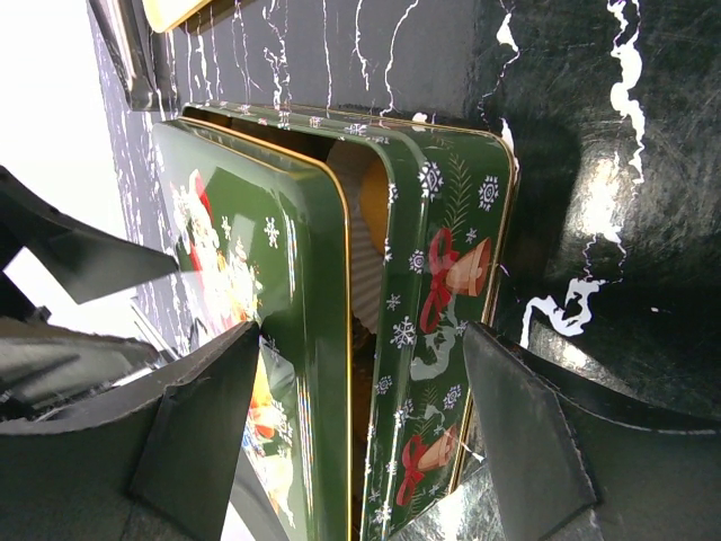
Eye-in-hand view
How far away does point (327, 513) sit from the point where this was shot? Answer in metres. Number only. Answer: 0.161
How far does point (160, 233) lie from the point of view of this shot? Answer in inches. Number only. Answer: 20.8
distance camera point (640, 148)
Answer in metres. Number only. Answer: 0.117
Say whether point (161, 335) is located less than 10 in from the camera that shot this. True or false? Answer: false
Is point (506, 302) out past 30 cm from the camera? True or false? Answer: false
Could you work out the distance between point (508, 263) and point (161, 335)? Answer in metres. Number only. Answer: 0.611
